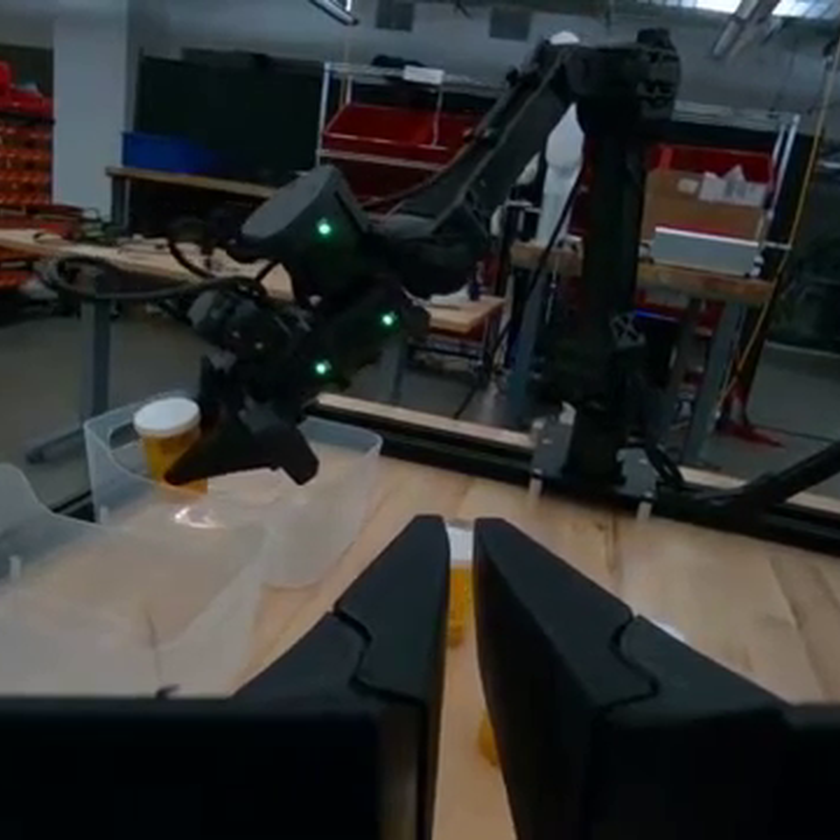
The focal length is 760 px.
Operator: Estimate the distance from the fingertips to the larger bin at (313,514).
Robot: Approximately 43.2 centimeters.
